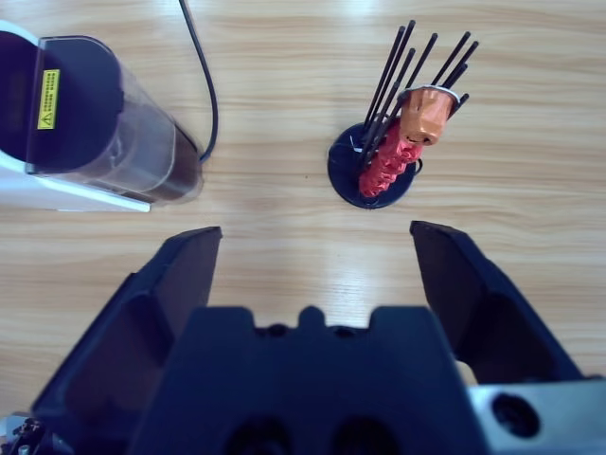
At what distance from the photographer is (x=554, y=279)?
0.357 metres

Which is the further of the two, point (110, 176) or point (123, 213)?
point (123, 213)

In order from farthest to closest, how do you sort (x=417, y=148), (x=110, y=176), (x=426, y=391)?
(x=110, y=176) > (x=417, y=148) > (x=426, y=391)

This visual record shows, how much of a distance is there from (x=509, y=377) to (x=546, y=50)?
1.639 feet

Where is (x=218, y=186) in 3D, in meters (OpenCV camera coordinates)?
(-0.120, -0.070, 0.363)

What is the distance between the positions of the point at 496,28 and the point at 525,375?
485mm

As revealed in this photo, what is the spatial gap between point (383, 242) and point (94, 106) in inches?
12.27

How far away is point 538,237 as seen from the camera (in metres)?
0.359

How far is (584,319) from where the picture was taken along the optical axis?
1.164 feet

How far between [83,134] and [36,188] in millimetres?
77

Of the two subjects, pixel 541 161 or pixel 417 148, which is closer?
pixel 417 148

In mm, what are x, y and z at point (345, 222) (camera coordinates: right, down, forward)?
(44, -24, 361)

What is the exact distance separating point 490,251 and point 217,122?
1.270 ft

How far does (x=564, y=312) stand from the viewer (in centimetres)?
35.5

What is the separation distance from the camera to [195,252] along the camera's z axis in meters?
0.098

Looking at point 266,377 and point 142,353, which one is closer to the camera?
point 266,377

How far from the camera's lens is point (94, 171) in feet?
0.681

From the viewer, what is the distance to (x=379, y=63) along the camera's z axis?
367 mm

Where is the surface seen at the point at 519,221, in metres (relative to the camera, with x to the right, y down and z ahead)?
(0.268, -0.025, 0.360)

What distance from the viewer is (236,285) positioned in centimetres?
35.8

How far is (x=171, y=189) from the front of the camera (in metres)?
0.309

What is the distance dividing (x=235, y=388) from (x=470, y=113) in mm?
433

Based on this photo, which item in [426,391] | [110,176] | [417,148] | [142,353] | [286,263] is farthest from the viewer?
[286,263]
